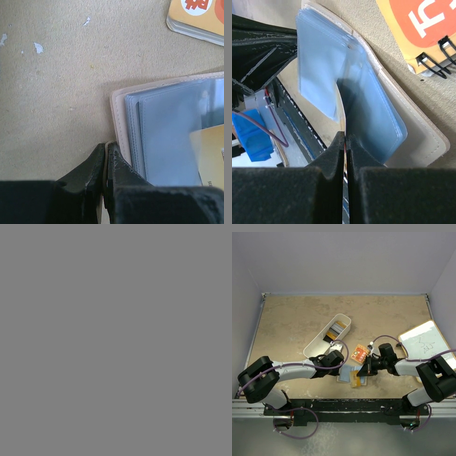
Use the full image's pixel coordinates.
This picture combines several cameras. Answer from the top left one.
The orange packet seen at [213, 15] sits 130 mm from the camera.
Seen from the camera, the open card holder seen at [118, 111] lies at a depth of 141 mm.
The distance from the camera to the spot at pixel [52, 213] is 32 mm.
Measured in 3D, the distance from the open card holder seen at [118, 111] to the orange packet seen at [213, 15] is 94 mm.
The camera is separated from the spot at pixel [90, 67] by 136 mm.
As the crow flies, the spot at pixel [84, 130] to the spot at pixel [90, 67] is 47 mm.
